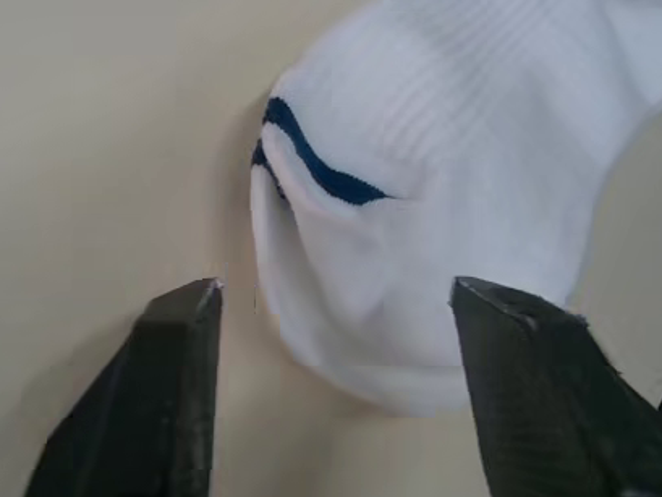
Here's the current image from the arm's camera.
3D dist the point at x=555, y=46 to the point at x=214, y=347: 16 centimeters.
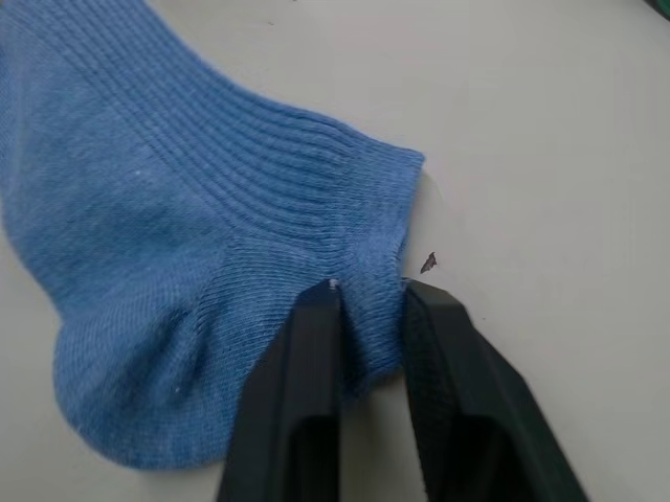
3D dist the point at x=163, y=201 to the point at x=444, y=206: 8 centimeters.
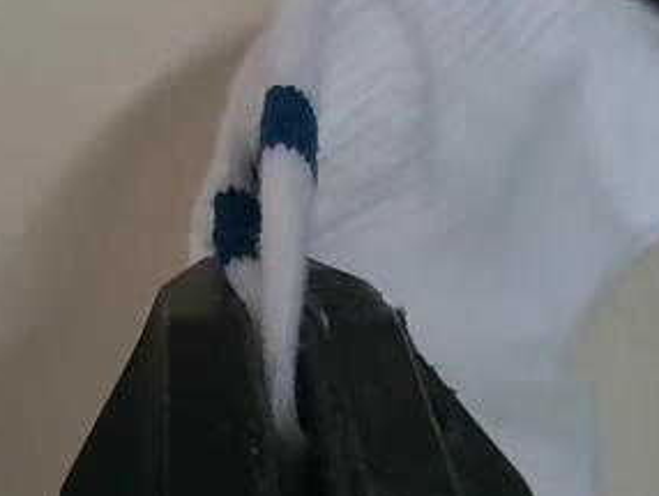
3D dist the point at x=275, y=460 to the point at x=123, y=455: 1 centimeter.
